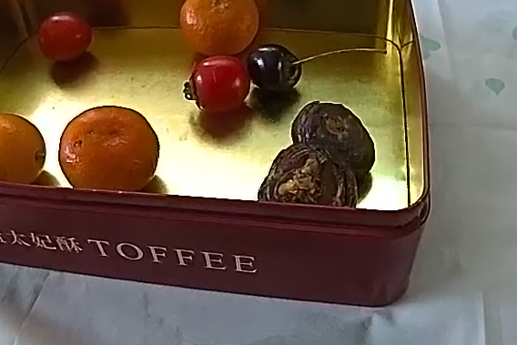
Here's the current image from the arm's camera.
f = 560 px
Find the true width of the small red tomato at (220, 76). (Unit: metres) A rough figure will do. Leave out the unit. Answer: 0.03
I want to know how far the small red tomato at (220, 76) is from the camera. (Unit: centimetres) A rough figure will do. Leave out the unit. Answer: 26
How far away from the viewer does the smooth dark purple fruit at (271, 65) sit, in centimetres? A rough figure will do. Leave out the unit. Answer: 27
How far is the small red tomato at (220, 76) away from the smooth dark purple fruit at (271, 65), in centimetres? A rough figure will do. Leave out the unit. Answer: 3
